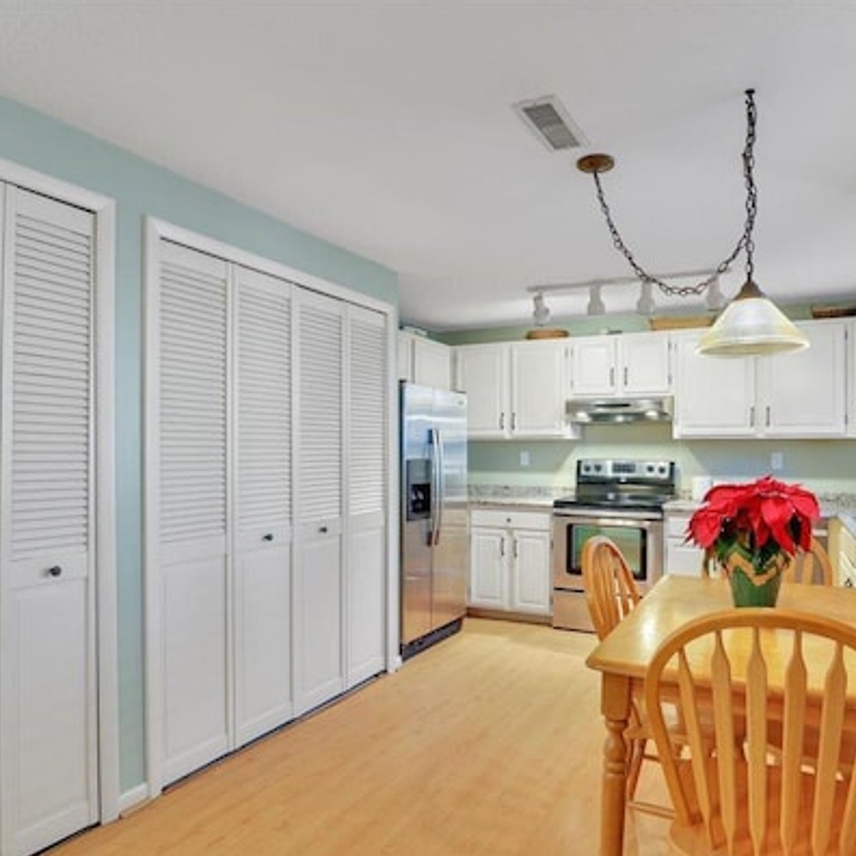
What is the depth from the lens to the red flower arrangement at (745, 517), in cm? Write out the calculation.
Edges: (688, 520), (819, 520)
True size across the view ≈ 37.5 cm
Size in the image = 819 − 688 = 131 px
Focal length ≈ 680 px
Depth = focal length × true size / size in the image = 680 × 37.5 / 131 = 194.7 cm
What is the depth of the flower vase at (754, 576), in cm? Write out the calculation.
Edges: (719, 562), (790, 562)
True size across the view ≈ 20.7 cm
Size in the image = 790 − 719 = 71 px
Depth = focal length × true size / size in the image = 680 × 20.7 / 71 = 198.3 cm
